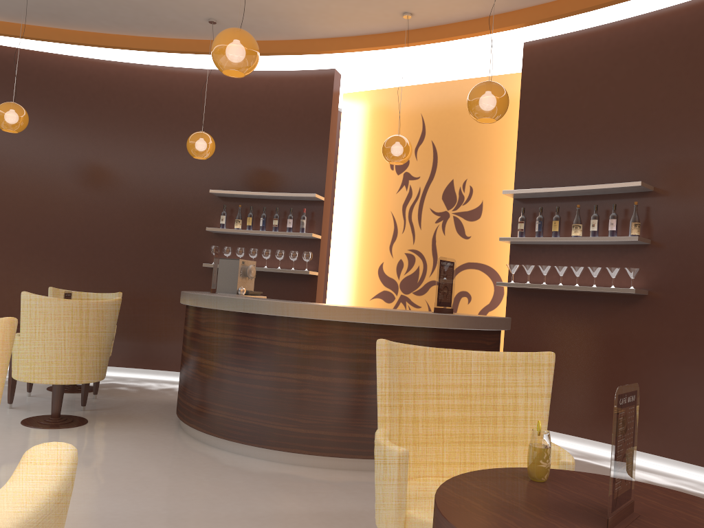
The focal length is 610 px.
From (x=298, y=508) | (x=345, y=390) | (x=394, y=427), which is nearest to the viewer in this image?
(x=394, y=427)

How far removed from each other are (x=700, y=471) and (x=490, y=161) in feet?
12.1

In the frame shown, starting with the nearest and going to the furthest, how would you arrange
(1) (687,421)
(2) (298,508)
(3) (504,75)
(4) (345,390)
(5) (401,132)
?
1. (2) (298,508)
2. (4) (345,390)
3. (1) (687,421)
4. (3) (504,75)
5. (5) (401,132)

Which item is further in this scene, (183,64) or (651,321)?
(183,64)

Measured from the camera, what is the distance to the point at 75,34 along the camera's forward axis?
7.11m

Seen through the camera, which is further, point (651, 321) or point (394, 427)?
point (651, 321)

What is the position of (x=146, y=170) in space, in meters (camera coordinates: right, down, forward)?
(-2.50, -1.14, 7.42)

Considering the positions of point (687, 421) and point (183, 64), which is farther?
point (183, 64)

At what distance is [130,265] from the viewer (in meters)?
7.36

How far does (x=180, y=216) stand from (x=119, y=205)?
0.74m

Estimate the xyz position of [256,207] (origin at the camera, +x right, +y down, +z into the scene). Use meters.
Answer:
(-1.14, -0.68, 7.28)

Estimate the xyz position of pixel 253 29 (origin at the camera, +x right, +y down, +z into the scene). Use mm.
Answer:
(-1083, -2576, 6690)

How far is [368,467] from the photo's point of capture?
4136 mm

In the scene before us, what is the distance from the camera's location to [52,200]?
729cm

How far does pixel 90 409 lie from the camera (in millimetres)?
5351

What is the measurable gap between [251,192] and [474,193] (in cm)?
256

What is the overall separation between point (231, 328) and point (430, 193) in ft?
11.8

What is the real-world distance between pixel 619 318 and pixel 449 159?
2819 mm

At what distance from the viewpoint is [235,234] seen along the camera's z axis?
287 inches

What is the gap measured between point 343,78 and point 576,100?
3085 millimetres

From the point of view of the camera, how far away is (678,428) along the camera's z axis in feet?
15.6

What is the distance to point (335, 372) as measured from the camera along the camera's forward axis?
4114 millimetres

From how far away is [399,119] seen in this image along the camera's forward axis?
24.7 feet
